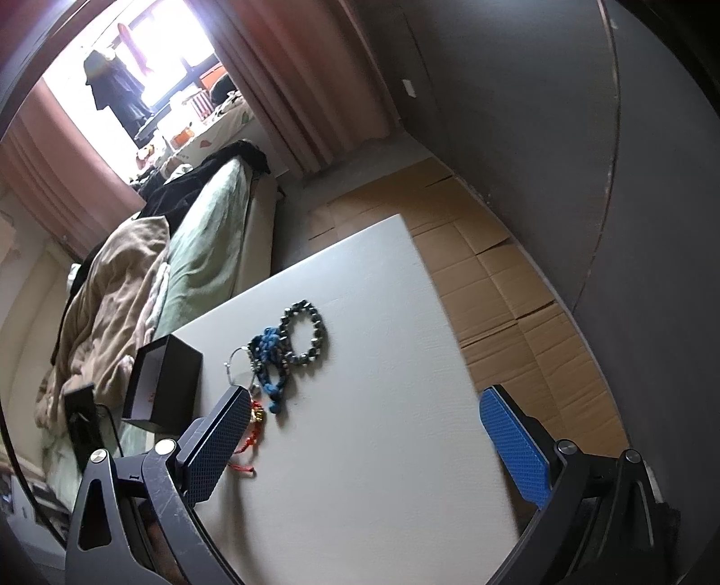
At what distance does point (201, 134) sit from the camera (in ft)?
3.969

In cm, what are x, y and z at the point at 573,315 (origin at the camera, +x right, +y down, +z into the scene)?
(52.3, 1.3, 54.7)

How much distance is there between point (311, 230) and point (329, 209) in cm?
14.0

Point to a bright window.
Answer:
(152, 57)

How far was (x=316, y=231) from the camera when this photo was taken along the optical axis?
1.187 metres

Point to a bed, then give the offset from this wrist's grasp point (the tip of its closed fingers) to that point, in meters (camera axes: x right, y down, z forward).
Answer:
(203, 252), offset (-0.422, -0.186, 0.501)

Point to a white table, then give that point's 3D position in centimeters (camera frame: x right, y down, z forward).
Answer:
(360, 405), at (-0.2, 7.5, 20.8)

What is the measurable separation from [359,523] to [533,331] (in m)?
0.612

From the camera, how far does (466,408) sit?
0.563ft

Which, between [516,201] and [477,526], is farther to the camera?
[516,201]

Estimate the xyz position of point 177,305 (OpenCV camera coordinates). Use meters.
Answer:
(-0.392, -0.009, 0.490)

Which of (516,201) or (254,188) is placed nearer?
(516,201)

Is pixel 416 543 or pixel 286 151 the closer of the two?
pixel 416 543

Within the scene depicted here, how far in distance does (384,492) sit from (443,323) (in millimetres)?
135

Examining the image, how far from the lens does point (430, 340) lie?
0.692ft

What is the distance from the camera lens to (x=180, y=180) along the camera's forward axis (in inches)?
37.02

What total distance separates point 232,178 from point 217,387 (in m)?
0.941

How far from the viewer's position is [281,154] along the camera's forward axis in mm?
1332

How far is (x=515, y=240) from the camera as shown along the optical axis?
74.4 cm

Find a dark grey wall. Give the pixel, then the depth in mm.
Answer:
(518, 113), 404 mm

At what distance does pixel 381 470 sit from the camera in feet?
0.568

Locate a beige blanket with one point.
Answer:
[113,288]
